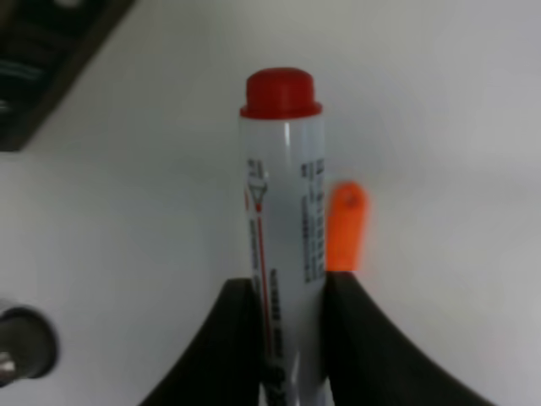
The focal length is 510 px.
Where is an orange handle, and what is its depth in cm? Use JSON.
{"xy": [347, 227], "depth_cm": 19.7}
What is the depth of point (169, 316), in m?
0.22
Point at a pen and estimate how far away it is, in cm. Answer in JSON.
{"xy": [281, 212], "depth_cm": 9.6}
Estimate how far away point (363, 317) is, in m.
0.09
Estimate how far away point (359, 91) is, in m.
0.20
